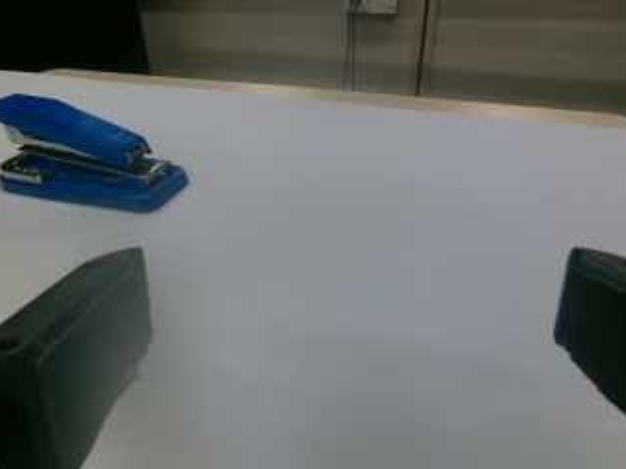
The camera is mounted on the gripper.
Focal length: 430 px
pixel x=591, y=51 observed depth:
124.3 centimeters
deeper of pixel x=413, y=77 and pixel x=229, y=96:
pixel x=413, y=77
pixel x=460, y=190 depth:
28.2 centimeters
shallower of pixel x=165, y=428 and pixel x=36, y=395:
pixel x=36, y=395
sensor-to-pixel x=220, y=172 distance:
31.1 centimeters
3D dist pixel x=229, y=96 to pixel x=591, y=51:
126.6 centimeters
